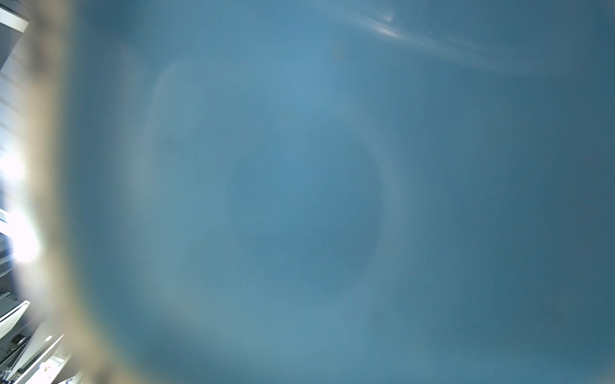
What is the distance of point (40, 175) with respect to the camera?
0.196 feet

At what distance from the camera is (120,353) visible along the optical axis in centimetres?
5.8

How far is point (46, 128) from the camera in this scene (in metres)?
0.06

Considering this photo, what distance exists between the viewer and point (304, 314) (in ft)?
0.26

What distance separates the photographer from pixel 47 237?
6.1 centimetres

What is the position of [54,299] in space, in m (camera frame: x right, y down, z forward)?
(-0.067, 0.029, 0.060)

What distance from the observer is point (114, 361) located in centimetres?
5.7

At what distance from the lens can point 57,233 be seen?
6.1cm

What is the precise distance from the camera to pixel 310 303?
0.06m

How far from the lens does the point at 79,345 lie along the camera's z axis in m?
0.06
